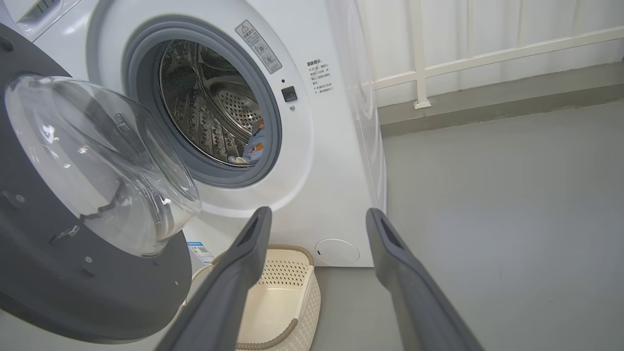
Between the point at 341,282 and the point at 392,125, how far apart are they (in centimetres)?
76.5

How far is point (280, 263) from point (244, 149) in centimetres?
32.1

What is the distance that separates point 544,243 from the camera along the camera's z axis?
49.0 cm

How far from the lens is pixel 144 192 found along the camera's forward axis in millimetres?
279

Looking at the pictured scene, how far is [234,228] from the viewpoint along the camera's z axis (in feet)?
1.936

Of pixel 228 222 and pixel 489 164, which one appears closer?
pixel 228 222

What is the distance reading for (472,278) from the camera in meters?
0.482

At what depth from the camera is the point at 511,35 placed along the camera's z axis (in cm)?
89.8

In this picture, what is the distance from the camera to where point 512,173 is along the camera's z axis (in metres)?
0.695

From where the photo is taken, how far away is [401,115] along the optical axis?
3.614ft

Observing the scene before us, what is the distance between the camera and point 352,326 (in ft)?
1.565

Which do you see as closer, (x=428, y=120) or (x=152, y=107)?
(x=152, y=107)

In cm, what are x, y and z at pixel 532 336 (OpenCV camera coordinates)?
(36.1, 26.6, 36.9)

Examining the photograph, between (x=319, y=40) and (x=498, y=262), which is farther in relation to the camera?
(x=498, y=262)

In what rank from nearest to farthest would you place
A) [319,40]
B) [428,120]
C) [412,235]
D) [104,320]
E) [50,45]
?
1. [104,320]
2. [319,40]
3. [50,45]
4. [412,235]
5. [428,120]

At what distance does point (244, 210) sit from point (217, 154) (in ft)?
0.550

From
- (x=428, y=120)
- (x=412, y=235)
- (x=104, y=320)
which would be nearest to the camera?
(x=104, y=320)

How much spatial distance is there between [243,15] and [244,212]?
0.394 metres

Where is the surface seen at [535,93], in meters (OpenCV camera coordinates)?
(0.887, -0.319, 0.914)

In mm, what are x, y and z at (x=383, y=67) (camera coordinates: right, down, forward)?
(318, -472, 1046)

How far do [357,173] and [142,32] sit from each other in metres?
0.425

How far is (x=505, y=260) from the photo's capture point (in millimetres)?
490

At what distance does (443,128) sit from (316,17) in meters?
0.946
